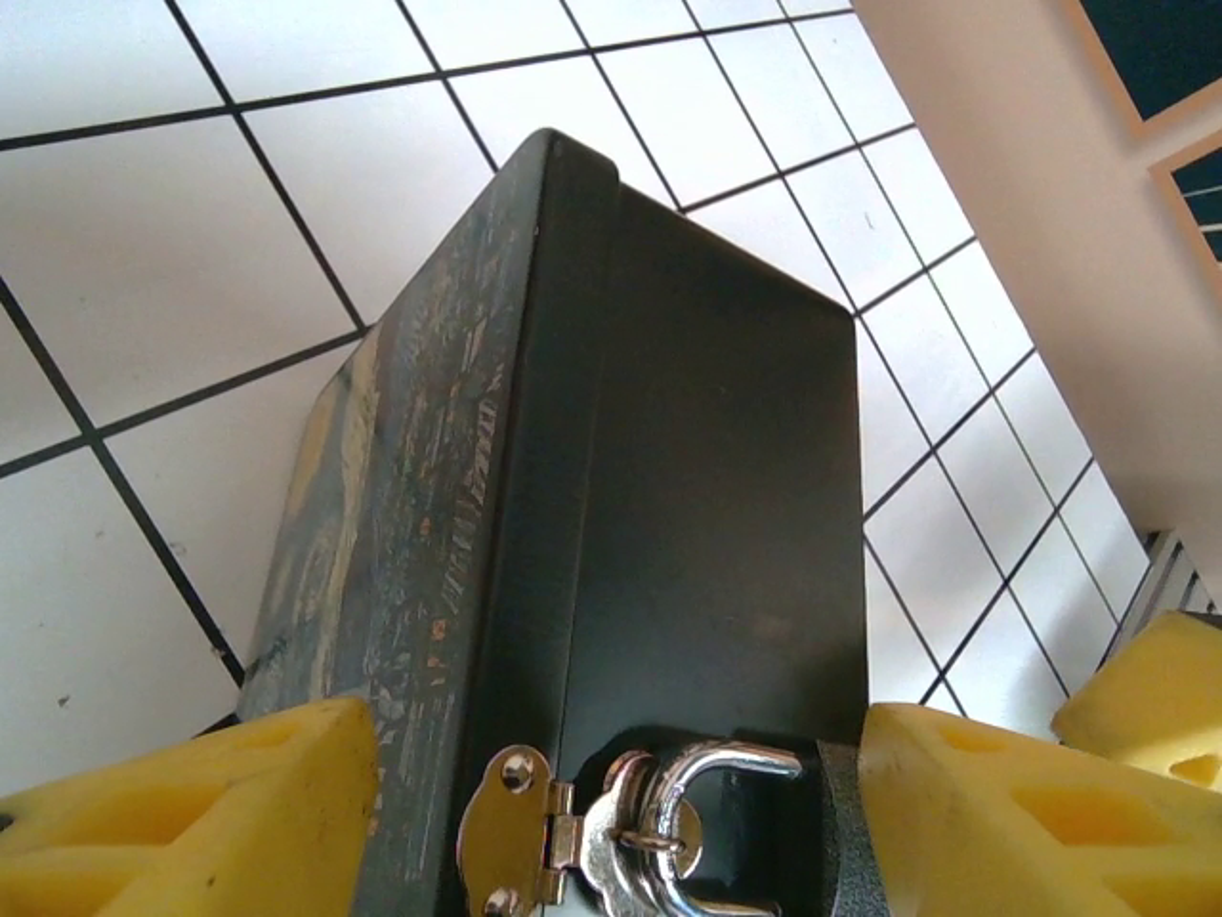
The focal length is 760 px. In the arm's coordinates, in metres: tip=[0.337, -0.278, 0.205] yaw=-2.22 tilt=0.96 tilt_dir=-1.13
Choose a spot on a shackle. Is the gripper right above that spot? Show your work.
Shackle: at (743, 791)
Going straight down, the gripper lands at: (559, 738)
Offset right in the picture ≈ 0.035 m
Offset up in the picture ≈ -0.008 m
Picture right, in the arm's axes = (cos(yaw), sin(yaw)) = (cos(-2.22), sin(-2.22)) = (-0.605, -0.797)
Picture up, in the arm's axes = (-sin(yaw), cos(yaw)) = (0.797, -0.605)
Move = offset right * picture right + offset up * picture up = 0.035 * (-0.605, -0.797) + (-0.008) * (0.797, -0.605) = (-0.028, -0.023) m
Goal = tip + move = (0.337, -0.278) + (-0.028, -0.023) = (0.309, -0.301) m
Length of the move = sqrt((-0.028)^2 + (-0.023)^2) = 0.036 m
Lined up (within 0.02 m)? 0.036 >= 0.02, so no
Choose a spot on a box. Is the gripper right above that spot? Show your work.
Box: at (688, 480)
Going straight down, the gripper lands at: (559, 738)
Offset right in the picture ≈ 0.025 m
Offset up in the picture ≈ 0.043 m
Picture right, in the arm's axes = (cos(yaw), sin(yaw)) = (cos(-2.22), sin(-2.22)) = (-0.605, -0.797)
Picture up, in the arm's axes = (-sin(yaw), cos(yaw)) = (0.797, -0.605)
Move = offset right * picture right + offset up * picture up = 0.025 * (-0.605, -0.797) + 0.043 * (0.797, -0.605) = (0.019, -0.046) m
Goal = tip + move = (0.337, -0.278) + (0.019, -0.046) = (0.356, -0.324) m
Length of the move = sqrt(0.019^2 + (-0.046)^2) = 0.050 m
Lined up (within 0.02 m)? 0.050 >= 0.02, so no
